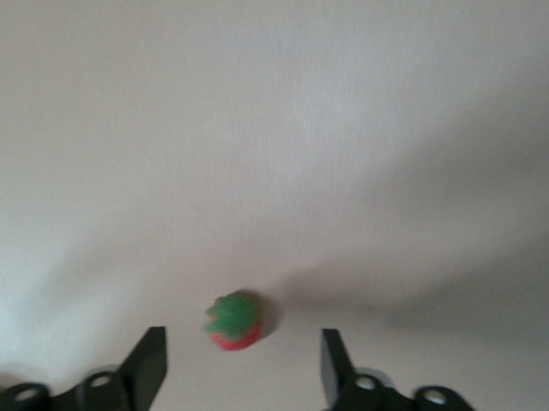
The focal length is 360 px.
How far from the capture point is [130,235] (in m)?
0.244

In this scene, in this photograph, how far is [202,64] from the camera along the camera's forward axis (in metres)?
0.196

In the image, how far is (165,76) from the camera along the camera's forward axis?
0.207 metres

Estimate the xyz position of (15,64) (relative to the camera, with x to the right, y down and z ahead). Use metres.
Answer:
(-0.186, -0.101, 0.256)

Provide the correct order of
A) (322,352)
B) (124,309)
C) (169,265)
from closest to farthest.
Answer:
(322,352) < (169,265) < (124,309)

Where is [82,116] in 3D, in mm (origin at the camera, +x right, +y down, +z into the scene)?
(-129, -60, 240)

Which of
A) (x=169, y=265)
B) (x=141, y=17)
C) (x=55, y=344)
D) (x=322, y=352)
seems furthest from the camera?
(x=55, y=344)

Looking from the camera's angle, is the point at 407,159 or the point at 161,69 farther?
the point at 161,69

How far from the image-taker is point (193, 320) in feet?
0.774

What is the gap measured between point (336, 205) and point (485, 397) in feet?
0.376

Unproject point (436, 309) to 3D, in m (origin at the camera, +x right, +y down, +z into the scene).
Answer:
(0.077, 0.049, 0.171)

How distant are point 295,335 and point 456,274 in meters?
0.092

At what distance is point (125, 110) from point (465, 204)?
198 millimetres

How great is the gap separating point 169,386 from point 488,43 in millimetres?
279

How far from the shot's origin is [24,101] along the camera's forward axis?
0.853 feet

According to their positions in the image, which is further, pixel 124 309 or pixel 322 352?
pixel 124 309

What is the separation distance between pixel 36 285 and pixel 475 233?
33.1cm

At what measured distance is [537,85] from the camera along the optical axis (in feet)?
0.455

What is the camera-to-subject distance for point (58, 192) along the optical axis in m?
0.266

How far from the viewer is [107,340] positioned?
0.277 metres

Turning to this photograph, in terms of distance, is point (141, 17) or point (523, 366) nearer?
point (523, 366)

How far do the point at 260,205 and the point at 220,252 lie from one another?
4.1 centimetres

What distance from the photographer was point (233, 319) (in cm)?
20.3
